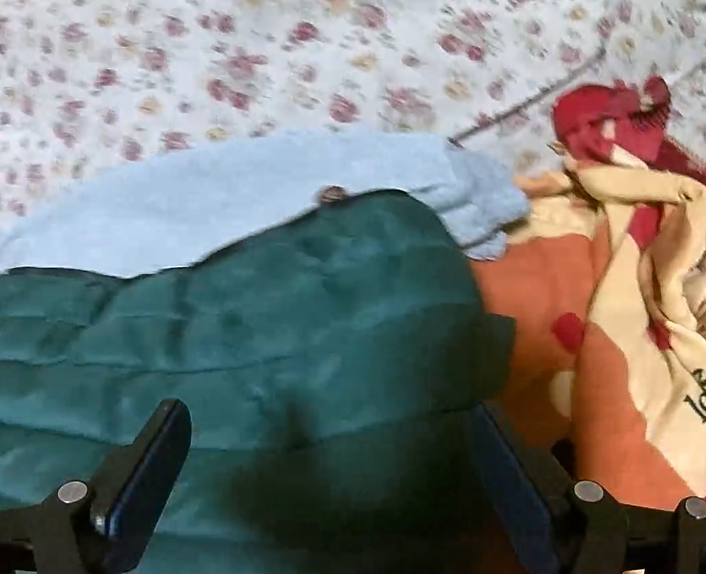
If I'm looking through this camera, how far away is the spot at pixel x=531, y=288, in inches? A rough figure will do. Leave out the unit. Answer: 13
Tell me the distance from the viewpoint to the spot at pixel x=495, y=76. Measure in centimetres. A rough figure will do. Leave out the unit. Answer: 39
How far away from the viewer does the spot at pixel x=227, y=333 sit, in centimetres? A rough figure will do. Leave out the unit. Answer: 21
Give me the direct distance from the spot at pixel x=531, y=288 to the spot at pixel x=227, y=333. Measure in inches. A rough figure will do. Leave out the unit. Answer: 9
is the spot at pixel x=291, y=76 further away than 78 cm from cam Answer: no
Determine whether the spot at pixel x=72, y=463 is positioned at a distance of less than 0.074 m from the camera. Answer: no
